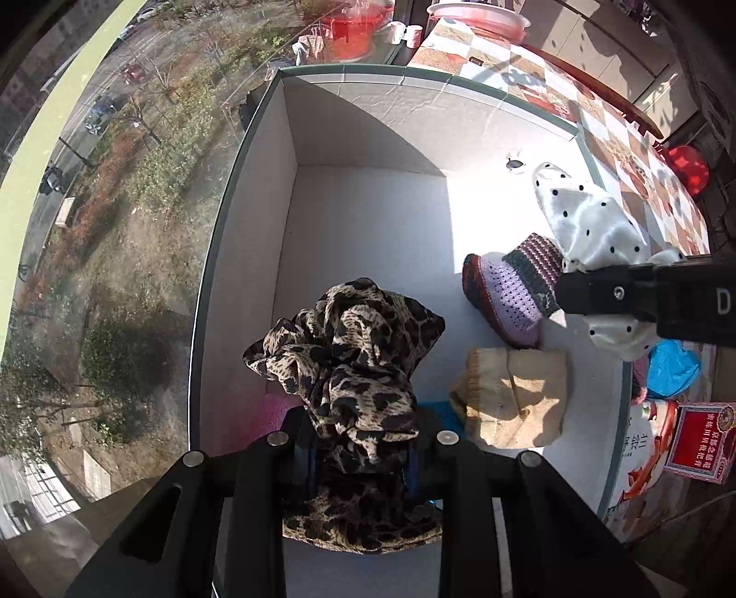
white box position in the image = x=368, y=221
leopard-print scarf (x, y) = x=354, y=364
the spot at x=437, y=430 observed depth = 0.085 meters
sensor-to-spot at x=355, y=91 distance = 0.130 meters
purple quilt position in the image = no purple quilt visible
